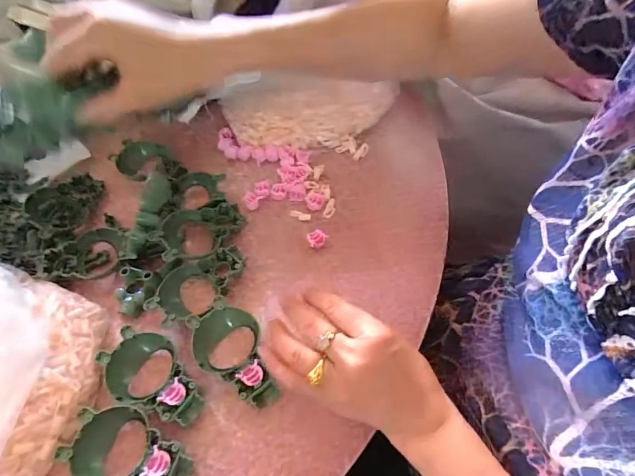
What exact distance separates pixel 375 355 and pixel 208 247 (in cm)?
24.9

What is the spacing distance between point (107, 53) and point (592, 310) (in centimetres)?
37.2

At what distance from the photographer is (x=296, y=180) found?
441 millimetres

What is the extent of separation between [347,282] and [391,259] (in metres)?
0.053

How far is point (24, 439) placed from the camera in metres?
0.291

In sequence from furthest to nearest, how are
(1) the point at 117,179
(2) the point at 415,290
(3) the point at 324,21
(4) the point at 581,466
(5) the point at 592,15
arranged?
1. (1) the point at 117,179
2. (2) the point at 415,290
3. (3) the point at 324,21
4. (5) the point at 592,15
5. (4) the point at 581,466

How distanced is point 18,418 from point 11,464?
0.032 meters

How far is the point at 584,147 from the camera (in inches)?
9.60

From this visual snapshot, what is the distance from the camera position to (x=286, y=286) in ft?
1.230

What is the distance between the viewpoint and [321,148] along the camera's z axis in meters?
0.483

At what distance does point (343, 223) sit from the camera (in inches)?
16.26

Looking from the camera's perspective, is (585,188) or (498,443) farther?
(498,443)

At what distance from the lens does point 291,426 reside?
0.303m

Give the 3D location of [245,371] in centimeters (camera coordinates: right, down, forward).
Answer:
(-6.3, 11.6, 31.9)

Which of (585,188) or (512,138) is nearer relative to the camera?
(585,188)

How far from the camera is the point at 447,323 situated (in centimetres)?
38.7

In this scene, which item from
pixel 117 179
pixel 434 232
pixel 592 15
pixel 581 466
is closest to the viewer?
pixel 581 466

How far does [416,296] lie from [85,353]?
0.308 metres

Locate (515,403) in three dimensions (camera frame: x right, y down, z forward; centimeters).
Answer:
(14.2, 11.9, 26.3)

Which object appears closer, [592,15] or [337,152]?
[592,15]

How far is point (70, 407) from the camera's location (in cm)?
30.8

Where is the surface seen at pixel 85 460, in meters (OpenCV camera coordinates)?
(-0.182, 0.175, 0.288)

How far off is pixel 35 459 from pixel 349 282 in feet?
0.972
